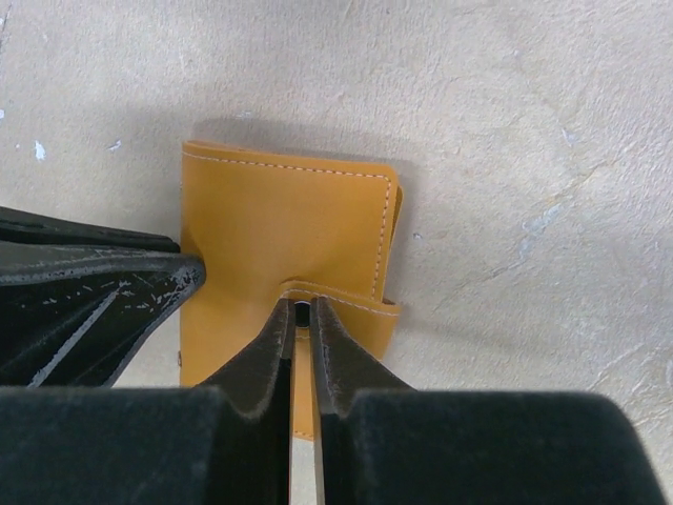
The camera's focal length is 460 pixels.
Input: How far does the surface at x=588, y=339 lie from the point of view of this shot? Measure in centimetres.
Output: 14
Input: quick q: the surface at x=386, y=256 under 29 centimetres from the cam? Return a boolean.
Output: true
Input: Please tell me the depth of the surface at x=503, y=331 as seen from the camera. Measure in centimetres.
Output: 15
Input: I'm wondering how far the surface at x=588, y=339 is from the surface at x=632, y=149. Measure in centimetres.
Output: 6
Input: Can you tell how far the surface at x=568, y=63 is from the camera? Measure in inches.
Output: 5
